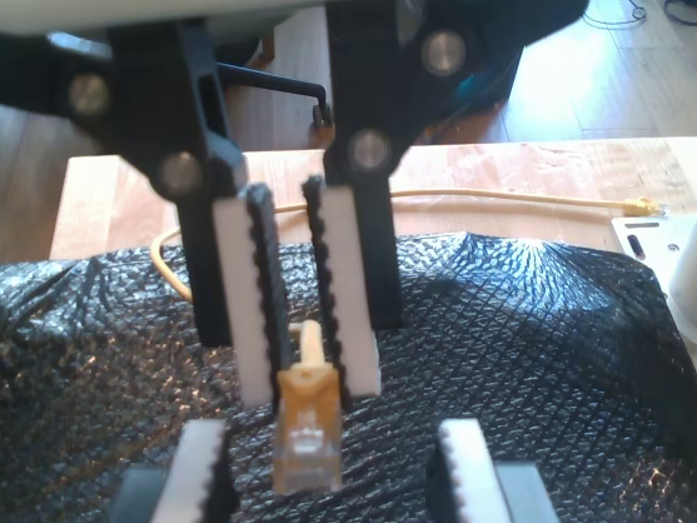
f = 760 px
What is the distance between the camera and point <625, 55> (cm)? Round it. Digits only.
220
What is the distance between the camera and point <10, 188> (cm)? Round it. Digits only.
172
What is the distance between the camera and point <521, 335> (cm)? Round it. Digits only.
48
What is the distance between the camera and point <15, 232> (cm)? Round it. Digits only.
164
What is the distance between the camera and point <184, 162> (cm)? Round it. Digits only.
12
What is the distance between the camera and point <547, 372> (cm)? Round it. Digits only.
46
